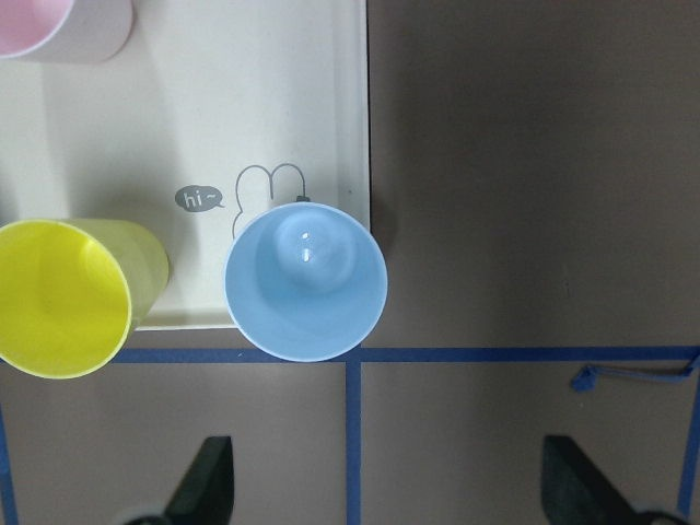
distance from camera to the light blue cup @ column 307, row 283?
29.0 cm or so.
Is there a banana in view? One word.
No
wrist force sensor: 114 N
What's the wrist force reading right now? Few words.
114 N
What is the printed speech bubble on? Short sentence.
The speech bubble is printed on the white tray.
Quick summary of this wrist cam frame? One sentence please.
Yellow, light blue and pink cups are on or around a white tray on a brownish-grey surface marked with blue tape, with dark gripper fingers at the bottom edge.
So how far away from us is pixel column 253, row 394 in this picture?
32.4 cm from the camera.
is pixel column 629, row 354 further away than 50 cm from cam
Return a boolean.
false
